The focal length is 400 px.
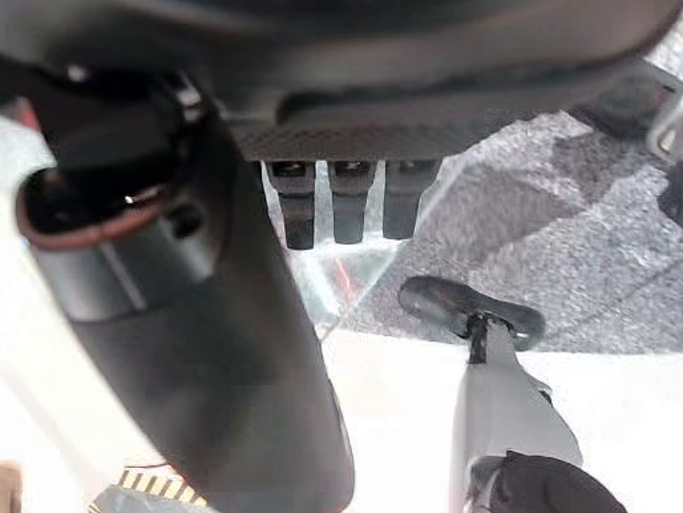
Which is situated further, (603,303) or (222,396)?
(603,303)

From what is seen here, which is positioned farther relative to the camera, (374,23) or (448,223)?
(448,223)

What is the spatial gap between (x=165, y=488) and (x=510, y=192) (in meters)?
1.262

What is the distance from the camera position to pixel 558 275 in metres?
0.582

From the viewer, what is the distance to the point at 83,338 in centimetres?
5.8

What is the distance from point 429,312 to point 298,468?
22.03 inches

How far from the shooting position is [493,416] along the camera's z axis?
14.00 inches

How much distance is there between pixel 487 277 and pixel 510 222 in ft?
0.286

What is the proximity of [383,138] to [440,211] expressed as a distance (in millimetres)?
554

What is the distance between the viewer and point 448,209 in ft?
1.985

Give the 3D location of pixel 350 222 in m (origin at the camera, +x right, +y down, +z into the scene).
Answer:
(0.003, -0.014, 0.171)

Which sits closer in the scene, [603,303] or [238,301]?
[238,301]

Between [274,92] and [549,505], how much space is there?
30.5 centimetres

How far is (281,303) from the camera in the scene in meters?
0.069

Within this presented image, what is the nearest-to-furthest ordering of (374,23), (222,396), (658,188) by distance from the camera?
(374,23) → (222,396) → (658,188)

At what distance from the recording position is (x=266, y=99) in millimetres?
56

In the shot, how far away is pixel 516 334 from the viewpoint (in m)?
0.582

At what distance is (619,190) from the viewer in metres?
0.529

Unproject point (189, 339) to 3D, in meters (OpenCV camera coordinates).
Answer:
(-0.024, 0.013, 0.060)

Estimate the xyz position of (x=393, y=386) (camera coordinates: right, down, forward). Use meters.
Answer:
(0.093, 0.236, 0.733)

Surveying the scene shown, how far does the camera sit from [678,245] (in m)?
0.528

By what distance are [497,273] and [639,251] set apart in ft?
0.550

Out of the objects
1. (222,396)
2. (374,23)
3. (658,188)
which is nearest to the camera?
(374,23)
